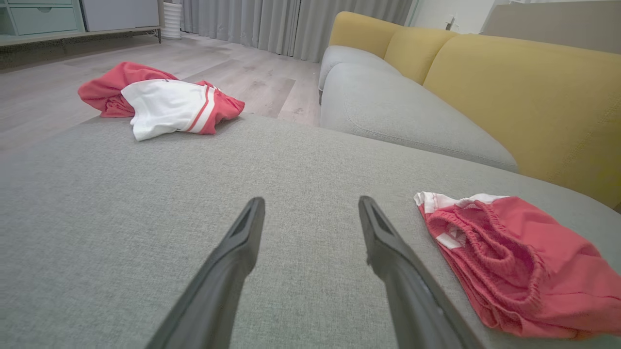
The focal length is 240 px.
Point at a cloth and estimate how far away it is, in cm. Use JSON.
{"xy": [177, 105], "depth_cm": 32.4}
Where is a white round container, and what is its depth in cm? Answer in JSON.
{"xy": [171, 30], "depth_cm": 264.8}
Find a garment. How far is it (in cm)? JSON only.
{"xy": [522, 277], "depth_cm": 18.7}
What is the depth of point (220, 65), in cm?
218.1
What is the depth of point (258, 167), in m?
0.289
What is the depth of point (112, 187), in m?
0.223
